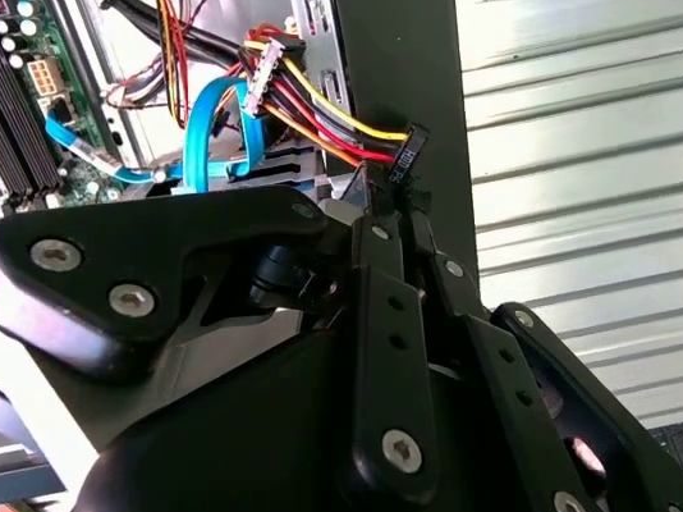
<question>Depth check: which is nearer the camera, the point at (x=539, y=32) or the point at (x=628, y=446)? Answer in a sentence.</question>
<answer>For the point at (x=539, y=32) versus the point at (x=628, y=446), closer to the camera is the point at (x=628, y=446).</answer>
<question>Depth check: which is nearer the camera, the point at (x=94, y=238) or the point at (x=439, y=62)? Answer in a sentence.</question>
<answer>For the point at (x=94, y=238) versus the point at (x=439, y=62), closer to the camera is the point at (x=94, y=238).</answer>
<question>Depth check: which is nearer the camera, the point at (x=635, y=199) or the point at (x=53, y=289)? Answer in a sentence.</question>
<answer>For the point at (x=635, y=199) versus the point at (x=53, y=289), closer to the camera is the point at (x=53, y=289).</answer>
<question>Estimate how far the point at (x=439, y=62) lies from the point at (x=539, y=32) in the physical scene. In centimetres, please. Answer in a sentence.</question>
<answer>The distance of the point at (x=539, y=32) from the point at (x=439, y=62) is about 20.7 cm.</answer>
